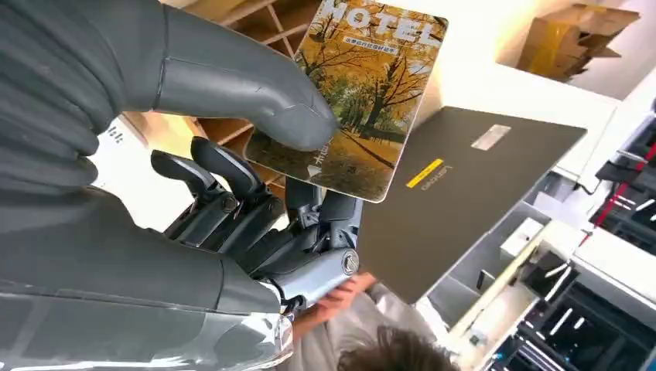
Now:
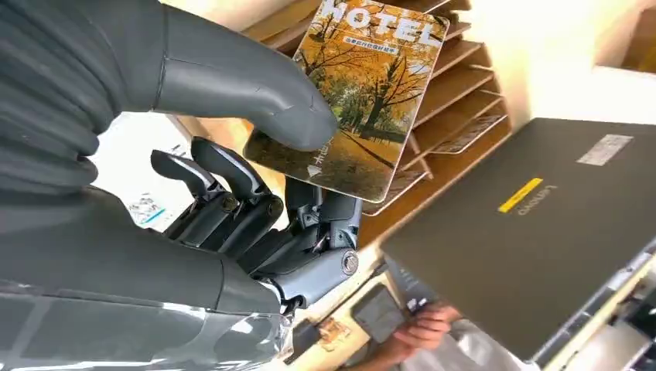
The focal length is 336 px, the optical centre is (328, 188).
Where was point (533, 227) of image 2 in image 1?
[431, 200]
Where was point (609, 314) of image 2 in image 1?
[510, 277]
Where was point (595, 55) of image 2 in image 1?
[497, 54]
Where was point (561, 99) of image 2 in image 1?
[468, 90]
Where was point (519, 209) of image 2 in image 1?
[422, 185]
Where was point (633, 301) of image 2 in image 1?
[529, 264]
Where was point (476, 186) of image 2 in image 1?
hidden
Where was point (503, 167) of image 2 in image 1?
[414, 148]
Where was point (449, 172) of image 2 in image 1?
hidden
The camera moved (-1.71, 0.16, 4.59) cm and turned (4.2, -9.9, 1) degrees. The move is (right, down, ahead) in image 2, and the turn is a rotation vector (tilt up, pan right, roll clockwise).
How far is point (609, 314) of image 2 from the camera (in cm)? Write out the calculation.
Same point in image 1: (510, 277)
Lens distortion: small
Corrected for the turn = (510, 277) rotated by (-4.2, 9.9, -1) degrees = (602, 313)
Parallax in x = 602 - 609 = -7 px, too small to triangulate
Estimated depth: about 227.1 cm
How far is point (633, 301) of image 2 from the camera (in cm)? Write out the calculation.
Same point in image 1: (529, 264)
Lens distortion: small
Corrected for the turn = (529, 264) rotated by (-4.2, 9.9, -1) degrees = (625, 298)
Parallax in x = 625 - 633 = -8 px, too small to triangulate
Estimated depth: about 229.5 cm
